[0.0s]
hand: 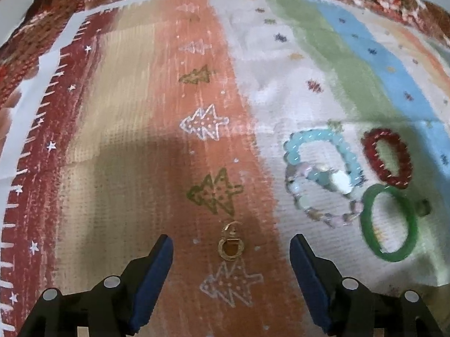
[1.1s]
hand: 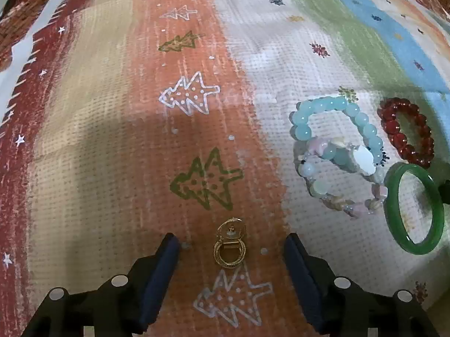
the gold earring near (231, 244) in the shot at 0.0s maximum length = 3 cm.
